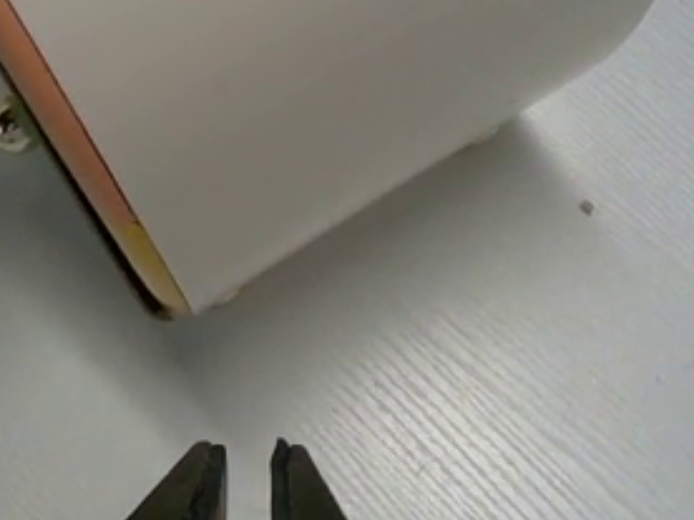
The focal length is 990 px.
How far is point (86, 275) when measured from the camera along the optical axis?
16.27 inches

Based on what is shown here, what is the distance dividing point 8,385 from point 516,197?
0.23m

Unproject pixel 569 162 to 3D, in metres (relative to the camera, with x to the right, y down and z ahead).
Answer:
(0.092, -0.040, 0.423)

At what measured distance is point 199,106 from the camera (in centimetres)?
21.8

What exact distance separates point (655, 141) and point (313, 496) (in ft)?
1.10

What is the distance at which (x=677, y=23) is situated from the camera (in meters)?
0.44

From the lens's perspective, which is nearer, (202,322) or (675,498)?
(675,498)

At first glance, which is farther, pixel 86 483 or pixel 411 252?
pixel 411 252

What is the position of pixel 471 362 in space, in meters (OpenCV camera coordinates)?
(0.049, 0.042, 0.397)

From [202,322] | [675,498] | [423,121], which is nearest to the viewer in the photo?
[423,121]

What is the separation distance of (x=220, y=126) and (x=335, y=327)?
0.627 ft

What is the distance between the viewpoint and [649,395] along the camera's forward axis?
391 mm

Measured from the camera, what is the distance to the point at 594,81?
1.426ft

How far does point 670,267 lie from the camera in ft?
1.34

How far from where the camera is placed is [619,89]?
0.43 metres

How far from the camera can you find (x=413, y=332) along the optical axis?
402 millimetres

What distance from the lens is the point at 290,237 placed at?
0.27 meters

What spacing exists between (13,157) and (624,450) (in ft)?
0.94

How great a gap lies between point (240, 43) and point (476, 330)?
214 millimetres

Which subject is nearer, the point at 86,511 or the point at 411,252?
the point at 86,511

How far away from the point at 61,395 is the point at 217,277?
0.17m

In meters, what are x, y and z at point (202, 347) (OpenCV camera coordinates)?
(-0.060, 0.037, 0.402)

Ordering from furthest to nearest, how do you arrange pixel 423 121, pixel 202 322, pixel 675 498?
pixel 202 322
pixel 675 498
pixel 423 121
